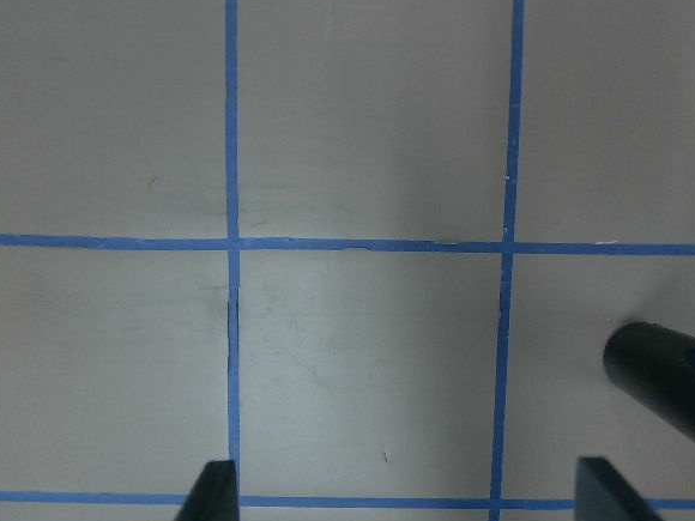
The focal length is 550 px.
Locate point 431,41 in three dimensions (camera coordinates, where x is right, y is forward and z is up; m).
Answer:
(0.072, 0.470, 0.185)

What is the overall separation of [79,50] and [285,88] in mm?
176

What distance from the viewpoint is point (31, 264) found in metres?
0.494

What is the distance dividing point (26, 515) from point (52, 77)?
1.305 ft

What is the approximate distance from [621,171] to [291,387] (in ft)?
1.141

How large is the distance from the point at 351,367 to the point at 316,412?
0.053m

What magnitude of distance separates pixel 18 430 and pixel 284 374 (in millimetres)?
249

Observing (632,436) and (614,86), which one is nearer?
(614,86)

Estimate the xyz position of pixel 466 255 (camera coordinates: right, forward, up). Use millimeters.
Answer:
(105, 487, 4)

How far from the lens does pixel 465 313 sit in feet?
1.616

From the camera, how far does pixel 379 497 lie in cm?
51.0

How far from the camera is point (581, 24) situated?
0.467 metres

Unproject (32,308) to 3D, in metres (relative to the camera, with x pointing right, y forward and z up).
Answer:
(-0.279, 0.497, -0.043)

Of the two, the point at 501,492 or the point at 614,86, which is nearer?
the point at 614,86

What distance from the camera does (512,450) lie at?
1.654 feet

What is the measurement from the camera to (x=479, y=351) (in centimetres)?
49.6

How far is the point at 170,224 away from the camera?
1.602 feet

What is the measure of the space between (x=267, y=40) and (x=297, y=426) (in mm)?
340

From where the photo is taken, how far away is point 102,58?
1.561 feet

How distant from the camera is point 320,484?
50.9 cm

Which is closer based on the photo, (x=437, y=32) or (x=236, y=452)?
(x=437, y=32)
